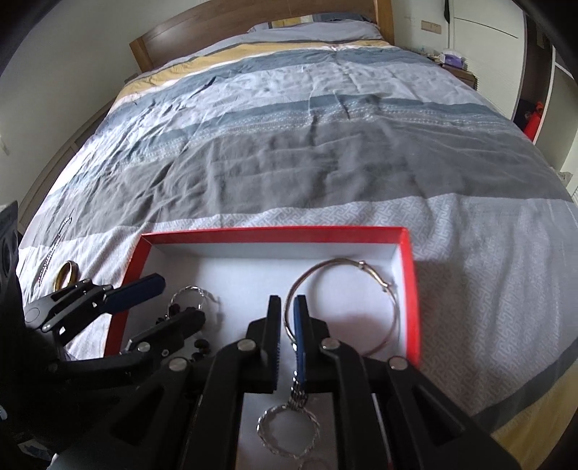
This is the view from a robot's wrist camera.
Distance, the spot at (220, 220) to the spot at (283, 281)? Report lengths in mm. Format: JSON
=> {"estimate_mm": 90}
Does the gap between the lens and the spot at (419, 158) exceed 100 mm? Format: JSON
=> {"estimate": true}
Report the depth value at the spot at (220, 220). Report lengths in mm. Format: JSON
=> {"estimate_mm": 201}
